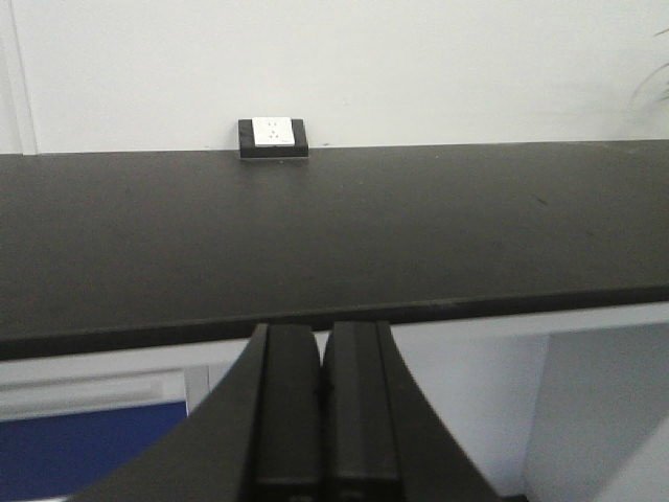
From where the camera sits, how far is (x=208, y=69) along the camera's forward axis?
1065 mm

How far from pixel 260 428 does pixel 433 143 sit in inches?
47.05

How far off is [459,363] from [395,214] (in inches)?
16.23

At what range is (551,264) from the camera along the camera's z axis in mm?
626

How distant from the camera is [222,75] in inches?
42.29

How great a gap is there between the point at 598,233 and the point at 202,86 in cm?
78.4

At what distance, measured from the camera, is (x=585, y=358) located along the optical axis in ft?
3.069

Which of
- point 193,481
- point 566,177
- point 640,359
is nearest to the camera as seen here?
point 193,481

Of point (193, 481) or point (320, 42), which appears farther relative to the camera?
point (320, 42)

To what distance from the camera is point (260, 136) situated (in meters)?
1.081

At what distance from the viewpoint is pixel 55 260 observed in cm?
60.6

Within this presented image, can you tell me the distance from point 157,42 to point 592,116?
1032 mm

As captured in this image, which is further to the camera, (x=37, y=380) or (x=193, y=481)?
(x=37, y=380)

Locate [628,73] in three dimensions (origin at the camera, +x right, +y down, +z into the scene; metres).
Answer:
(0.742, -0.370, 1.266)

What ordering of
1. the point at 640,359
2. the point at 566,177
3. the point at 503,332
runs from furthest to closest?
the point at 566,177, the point at 640,359, the point at 503,332

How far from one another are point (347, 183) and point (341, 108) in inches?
11.67

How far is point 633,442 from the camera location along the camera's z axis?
33.22 inches

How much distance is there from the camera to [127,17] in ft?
3.286

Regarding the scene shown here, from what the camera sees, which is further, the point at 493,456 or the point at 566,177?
the point at 493,456

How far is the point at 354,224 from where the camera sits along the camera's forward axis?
2.403 ft

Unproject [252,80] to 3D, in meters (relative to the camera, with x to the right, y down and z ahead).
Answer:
(-0.149, -0.308, 1.091)

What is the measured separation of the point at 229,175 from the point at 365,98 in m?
0.385

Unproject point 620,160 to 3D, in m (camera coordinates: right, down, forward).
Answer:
(0.630, -0.139, 1.105)
